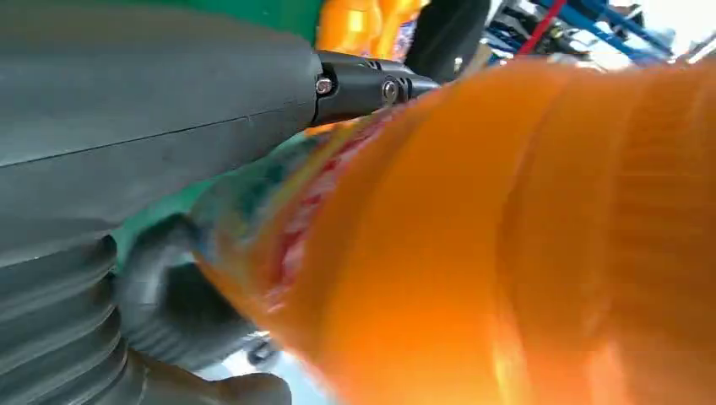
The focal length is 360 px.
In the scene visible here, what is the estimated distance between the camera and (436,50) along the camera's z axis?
68.7cm

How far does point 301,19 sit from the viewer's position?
16.70 inches

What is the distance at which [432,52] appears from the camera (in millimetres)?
686

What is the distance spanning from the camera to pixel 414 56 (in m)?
0.69

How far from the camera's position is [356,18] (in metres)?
0.46
